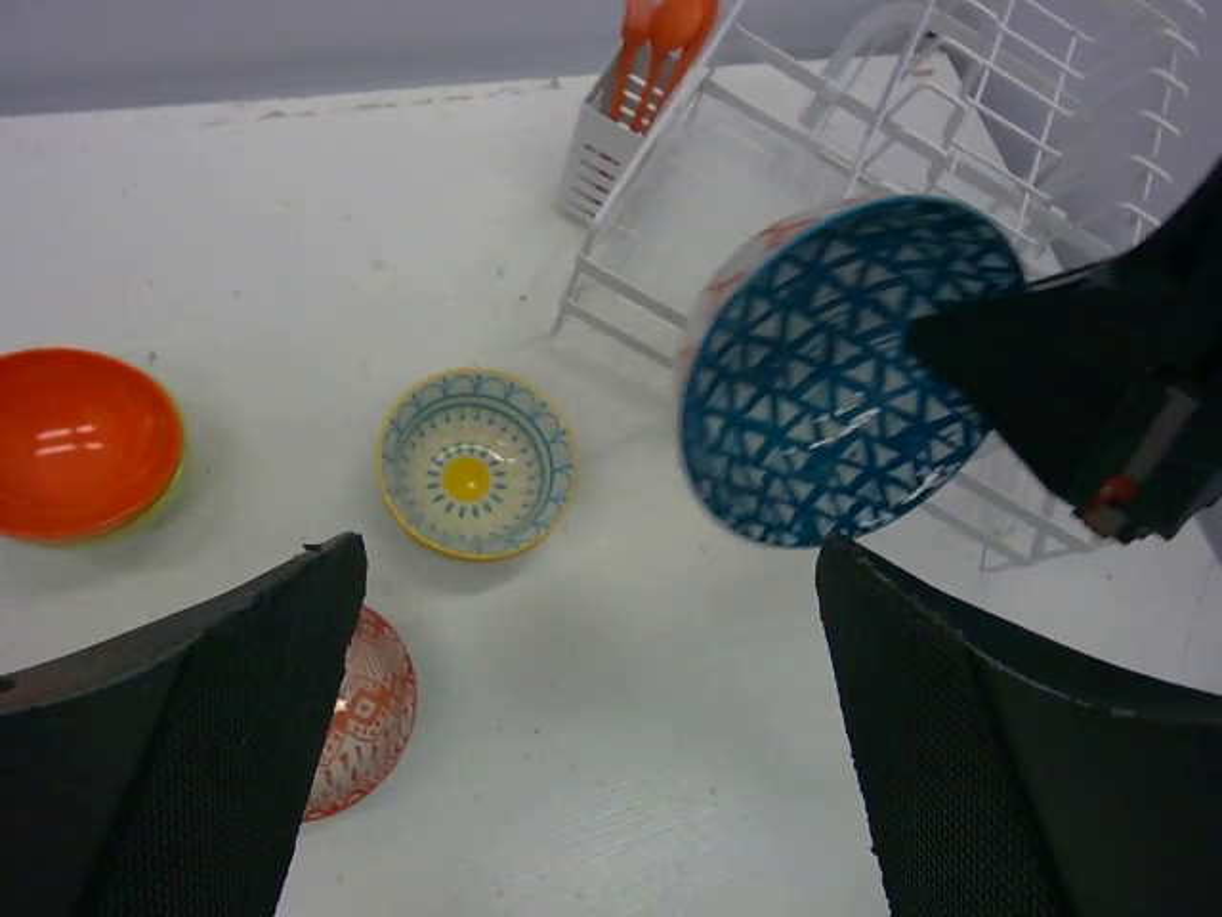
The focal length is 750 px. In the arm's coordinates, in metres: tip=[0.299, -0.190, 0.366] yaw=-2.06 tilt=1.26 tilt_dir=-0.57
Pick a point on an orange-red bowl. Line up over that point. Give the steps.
Orange-red bowl: at (77, 440)
Going straight down, the gripper lands at: (462, 723)
Offset right in the picture ≈ -0.236 m
Offset up in the picture ≈ 0.147 m
Picture right, in the arm's axes = (cos(yaw), sin(yaw)) = (cos(-2.06), sin(-2.06)) = (-0.470, -0.883)
Picture up, in the arm's axes = (-sin(yaw), cos(yaw)) = (0.883, -0.470)
Move = offset right · picture right + offset up · picture up = -0.236 · (-0.470, -0.883) + 0.147 · (0.883, -0.470) = (0.241, 0.139) m
Goal = tip + move = (0.299, -0.190) + (0.241, 0.139) = (0.540, -0.051) m
Distance to move = √(0.241² + 0.139²) = 0.278 m
Already lined up (within 0.02 m)? 0.278 ≥ 0.02, so no
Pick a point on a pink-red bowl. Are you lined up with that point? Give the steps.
Pink-red bowl: at (363, 707)
Going straight down, the gripper lands at: (462, 723)
Offset right in the picture ≈ -0.059 m
Offset up in the picture ≈ 0.007 m
Picture right, in the arm's axes = (cos(yaw), sin(yaw)) = (cos(-2.06), sin(-2.06)) = (-0.470, -0.883)
Picture up, in the arm's axes = (-sin(yaw), cos(yaw)) = (0.883, -0.470)
Move = offset right · picture right + offset up · picture up = -0.059 · (-0.470, -0.883) + 0.007 · (0.883, -0.470) = (0.034, 0.049) m
Goal = tip + move = (0.299, -0.190) + (0.034, 0.049) = (0.333, -0.141) m
Distance to move = √(0.034² + 0.049²) = 0.060 m
Lined up (within 0.02 m)? 0.060 ≥ 0.02, so no
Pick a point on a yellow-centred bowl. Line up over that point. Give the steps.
Yellow-centred bowl: at (474, 463)
Going straight down, the gripper lands at: (462, 723)
Offset right in the picture ≈ -0.007 m
Offset up in the picture ≈ 0.162 m
Picture right, in the arm's axes = (cos(yaw), sin(yaw)) = (cos(-2.06), sin(-2.06)) = (-0.470, -0.883)
Picture up, in the arm's axes = (-sin(yaw), cos(yaw)) = (0.883, -0.470)
Move = offset right · picture right + offset up · picture up = -0.007 · (-0.470, -0.883) + 0.162 · (0.883, -0.470) = (0.146, -0.070) m
Goal = tip + move = (0.299, -0.190) + (0.146, -0.070) = (0.445, -0.260) m
Distance to move = √(0.146² + (-0.070)²) = 0.162 m
Already lined up (within 0.02 m)? 0.162 ≥ 0.02, so no
